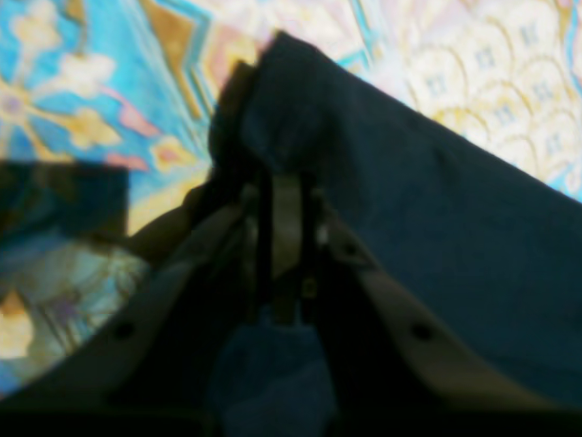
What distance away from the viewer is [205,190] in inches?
5.06

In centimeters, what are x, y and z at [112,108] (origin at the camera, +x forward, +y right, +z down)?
(11.5, -5.9, -3.6)

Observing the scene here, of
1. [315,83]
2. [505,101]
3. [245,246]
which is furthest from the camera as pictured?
[505,101]

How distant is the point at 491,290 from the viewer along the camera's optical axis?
0.163 m

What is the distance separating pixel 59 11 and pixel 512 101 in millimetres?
187

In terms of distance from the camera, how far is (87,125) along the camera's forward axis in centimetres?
11.3

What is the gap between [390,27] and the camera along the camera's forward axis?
144 mm

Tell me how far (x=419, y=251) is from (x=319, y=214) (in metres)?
0.071

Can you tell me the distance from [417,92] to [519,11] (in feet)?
0.219

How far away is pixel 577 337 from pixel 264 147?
187mm

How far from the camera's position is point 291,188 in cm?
10.4

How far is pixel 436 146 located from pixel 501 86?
0.172ft

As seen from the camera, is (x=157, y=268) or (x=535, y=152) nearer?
(x=157, y=268)

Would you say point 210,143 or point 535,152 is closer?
point 210,143

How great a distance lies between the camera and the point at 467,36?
157mm

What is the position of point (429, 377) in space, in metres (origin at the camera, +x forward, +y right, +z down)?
(0.056, 0.022, 0.025)

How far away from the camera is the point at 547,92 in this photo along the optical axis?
17.6 centimetres

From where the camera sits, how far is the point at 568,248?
0.176m

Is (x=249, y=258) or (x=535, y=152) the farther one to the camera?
(x=535, y=152)

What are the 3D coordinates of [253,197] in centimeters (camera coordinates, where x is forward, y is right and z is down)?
(10.1, -1.1, -0.6)

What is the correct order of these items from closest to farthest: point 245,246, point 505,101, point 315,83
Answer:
1. point 245,246
2. point 315,83
3. point 505,101

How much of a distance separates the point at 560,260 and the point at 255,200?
0.161 meters

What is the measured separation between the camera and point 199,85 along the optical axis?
12.3cm
